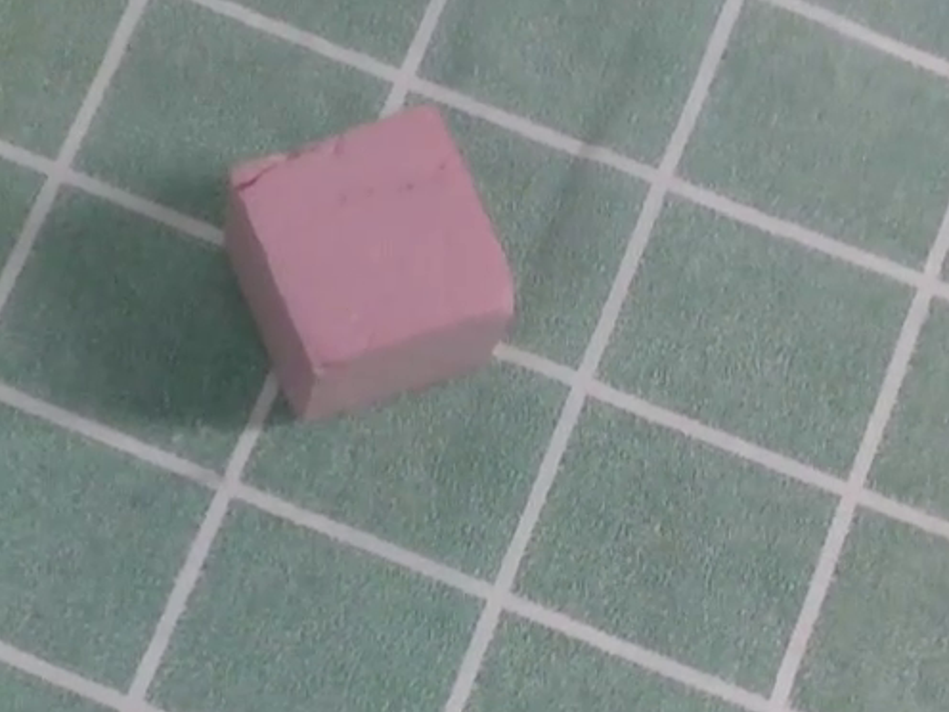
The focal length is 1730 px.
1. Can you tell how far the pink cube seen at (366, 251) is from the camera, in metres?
about 0.266 m
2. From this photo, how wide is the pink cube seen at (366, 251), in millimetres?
about 40 mm
